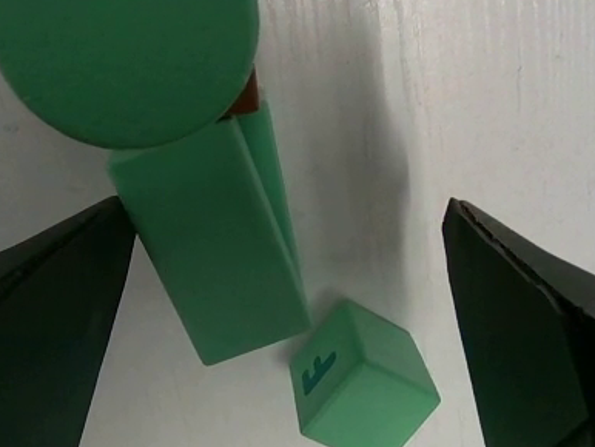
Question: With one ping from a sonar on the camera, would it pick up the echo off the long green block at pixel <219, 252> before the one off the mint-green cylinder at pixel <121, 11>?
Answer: no

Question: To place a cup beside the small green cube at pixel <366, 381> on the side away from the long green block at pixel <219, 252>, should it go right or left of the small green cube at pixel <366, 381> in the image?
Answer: right

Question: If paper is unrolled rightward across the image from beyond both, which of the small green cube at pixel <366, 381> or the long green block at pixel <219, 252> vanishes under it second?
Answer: the small green cube

